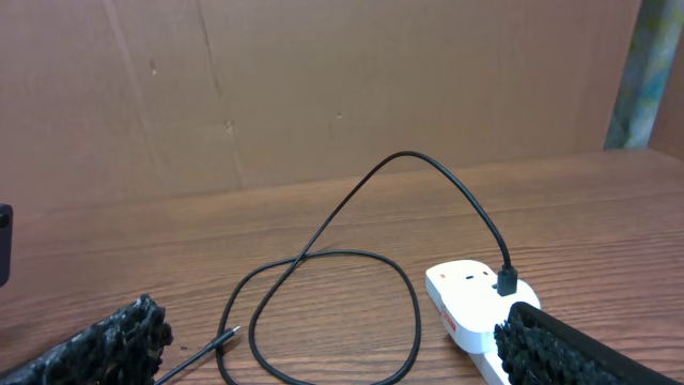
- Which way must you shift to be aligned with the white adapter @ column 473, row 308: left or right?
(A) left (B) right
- B
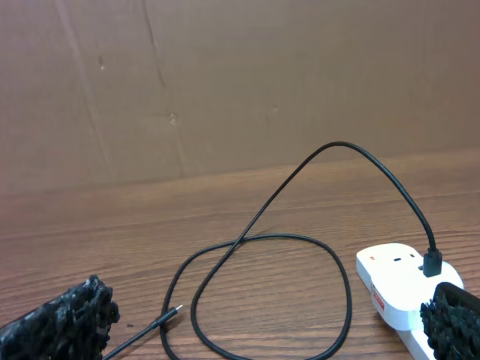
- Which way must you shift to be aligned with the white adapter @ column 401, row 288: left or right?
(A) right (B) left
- A
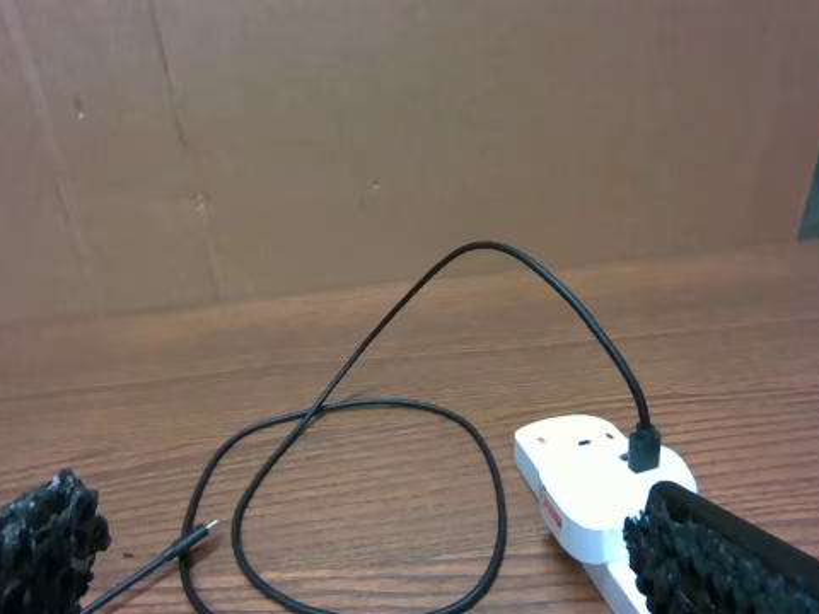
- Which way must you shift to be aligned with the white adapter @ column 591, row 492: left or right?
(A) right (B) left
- A
